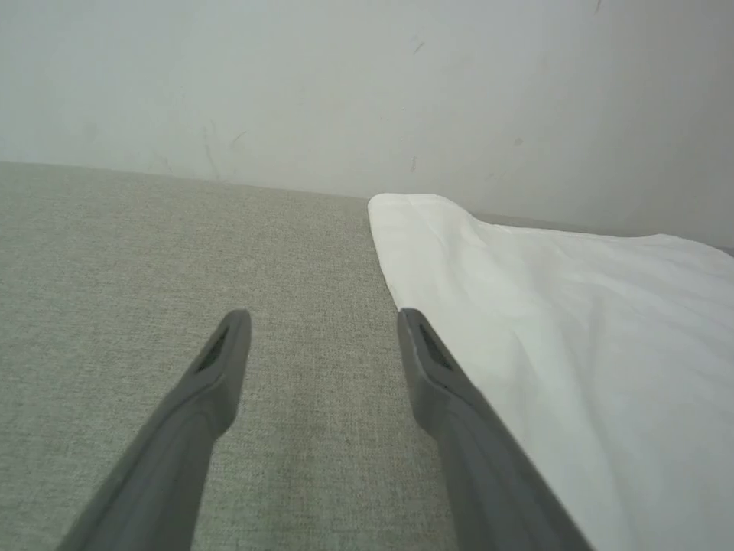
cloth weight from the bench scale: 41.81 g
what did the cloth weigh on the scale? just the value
41.81 g
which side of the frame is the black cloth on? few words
Right side, but it's white
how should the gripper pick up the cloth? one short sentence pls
Pinch a raised fold or edge gently and lift slowly so it doesn't drag or bunch up.
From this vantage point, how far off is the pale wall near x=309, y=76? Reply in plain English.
Its depth is about 423 mm.
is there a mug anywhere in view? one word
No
